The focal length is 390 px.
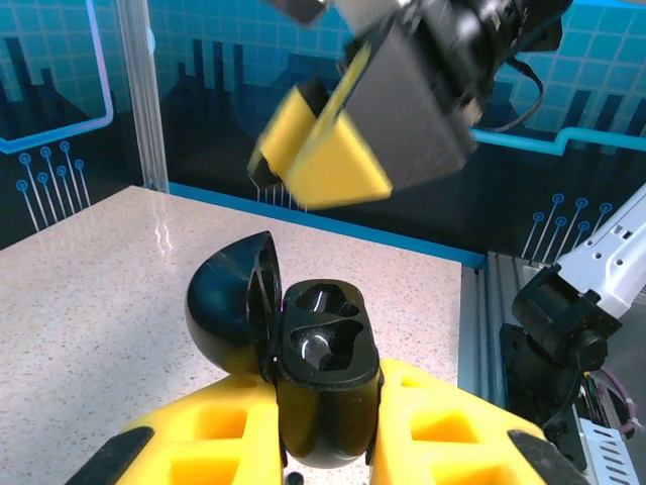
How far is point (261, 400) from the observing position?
0.068 meters

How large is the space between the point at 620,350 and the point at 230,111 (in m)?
0.766

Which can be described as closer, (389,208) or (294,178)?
(294,178)

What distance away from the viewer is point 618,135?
589 mm

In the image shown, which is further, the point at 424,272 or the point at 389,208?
the point at 389,208

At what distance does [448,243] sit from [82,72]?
0.733 meters

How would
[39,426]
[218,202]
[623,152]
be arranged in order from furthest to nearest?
1. [218,202]
2. [623,152]
3. [39,426]

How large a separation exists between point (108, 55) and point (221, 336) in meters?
0.842

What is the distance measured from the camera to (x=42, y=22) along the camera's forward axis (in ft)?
1.978

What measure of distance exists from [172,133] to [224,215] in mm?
237

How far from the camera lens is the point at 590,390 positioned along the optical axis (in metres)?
0.468

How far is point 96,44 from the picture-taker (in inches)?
27.37

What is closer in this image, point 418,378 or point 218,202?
point 418,378

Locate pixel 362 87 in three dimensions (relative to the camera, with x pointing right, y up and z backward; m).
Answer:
(0.014, 0.054, -0.138)

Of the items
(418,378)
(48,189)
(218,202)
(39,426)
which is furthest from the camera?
(218,202)

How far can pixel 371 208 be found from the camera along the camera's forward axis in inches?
30.56

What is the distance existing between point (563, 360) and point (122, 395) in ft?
1.494

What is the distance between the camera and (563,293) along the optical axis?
1.273 feet

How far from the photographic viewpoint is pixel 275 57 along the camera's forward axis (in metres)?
0.701

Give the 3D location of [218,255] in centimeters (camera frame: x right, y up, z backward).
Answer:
(-2.2, -0.3, -8.1)

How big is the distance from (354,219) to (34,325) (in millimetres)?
549

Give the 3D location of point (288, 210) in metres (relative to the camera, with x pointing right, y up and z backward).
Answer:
(-0.073, 0.066, -0.834)

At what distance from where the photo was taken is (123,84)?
771 mm
